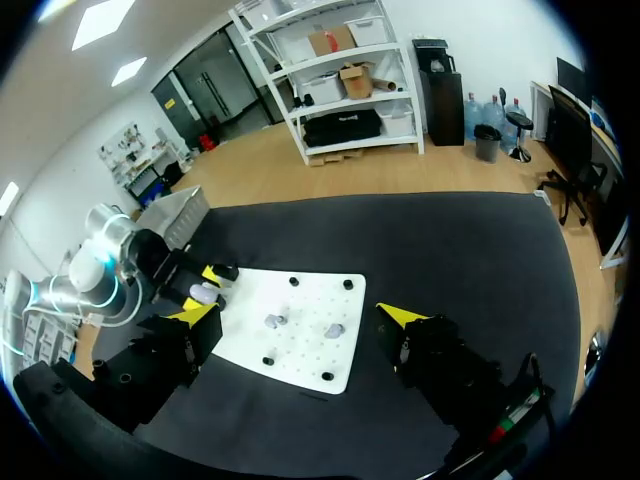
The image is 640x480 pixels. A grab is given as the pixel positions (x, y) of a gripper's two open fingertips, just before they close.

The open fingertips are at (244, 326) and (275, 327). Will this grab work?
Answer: No

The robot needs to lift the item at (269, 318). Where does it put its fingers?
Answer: [[263, 323], [294, 327]]

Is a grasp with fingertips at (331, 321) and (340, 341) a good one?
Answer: Yes

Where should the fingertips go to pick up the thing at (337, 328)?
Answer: [[331, 309], [340, 353]]

